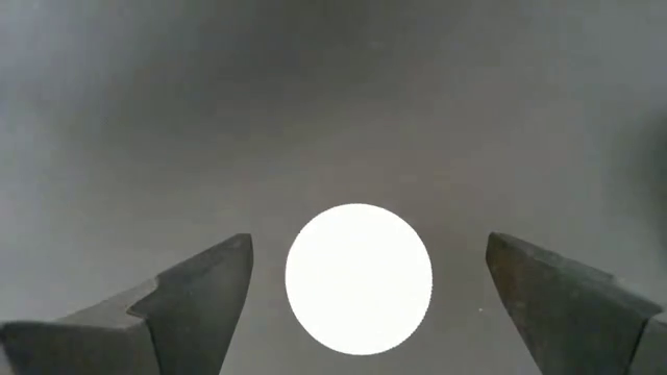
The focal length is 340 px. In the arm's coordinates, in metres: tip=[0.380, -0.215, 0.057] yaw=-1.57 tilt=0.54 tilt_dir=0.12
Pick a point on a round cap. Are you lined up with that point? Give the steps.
Round cap: at (359, 278)
Where the gripper would land: (367, 249)
Error right in the picture ≈ -0.003 m
Error up in the picture ≈ -0.009 m
Picture right, in the arm's axes = (cos(yaw), sin(yaw)) = (cos(-1.57), sin(-1.57)) = (0.001, -1.000)
Picture up, in the arm's axes = (-sin(yaw), cos(yaw)) = (1.000, 0.001)
Move = error right × picture right + error up × picture up = -0.003 × (0.001, -1.000) + (-0.009) × (1.000, 0.001) = (-0.009, 0.003) m
Target = tip + move = (0.380, -0.215) + (-0.009, 0.003) = (0.371, -0.212) m
Length of the move = √((-0.009)² + 0.003²) = 0.009 m
Lined up (within 0.02 m)? 0.009 < 0.02, so yes
